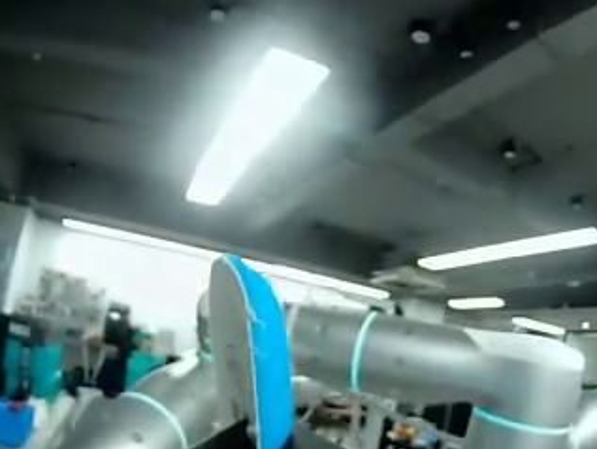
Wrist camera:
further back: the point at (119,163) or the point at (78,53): the point at (119,163)
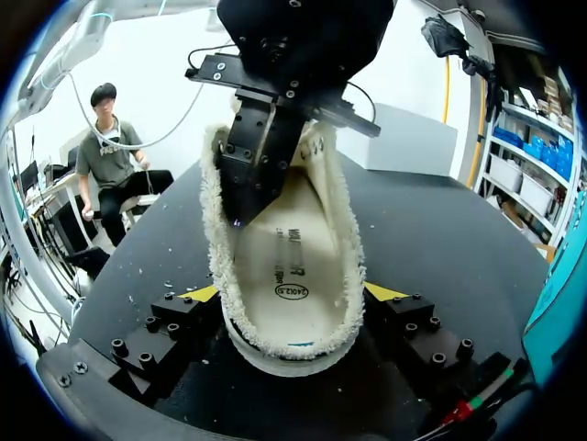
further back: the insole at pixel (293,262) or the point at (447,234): the point at (447,234)
